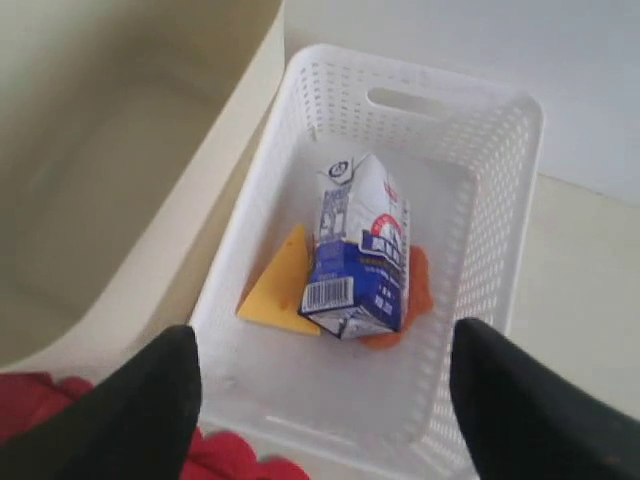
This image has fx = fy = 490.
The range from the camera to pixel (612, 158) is 12 inches.
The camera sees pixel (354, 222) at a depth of 11 inches.
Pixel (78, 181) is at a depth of 14 inches.
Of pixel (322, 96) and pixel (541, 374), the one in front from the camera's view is pixel (541, 374).
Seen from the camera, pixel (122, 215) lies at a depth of 14 inches.
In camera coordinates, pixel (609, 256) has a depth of 13 inches.
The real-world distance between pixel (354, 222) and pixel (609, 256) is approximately 7 inches.
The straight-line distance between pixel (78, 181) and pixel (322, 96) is 7 inches.
